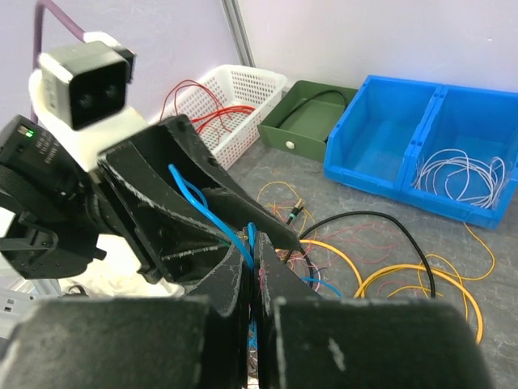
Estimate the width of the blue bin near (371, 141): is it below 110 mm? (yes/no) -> No
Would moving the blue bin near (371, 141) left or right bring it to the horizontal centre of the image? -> Left
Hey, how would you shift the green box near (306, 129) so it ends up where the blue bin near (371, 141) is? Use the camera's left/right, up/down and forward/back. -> 134 mm right, then 44 mm down, then 81 mm back
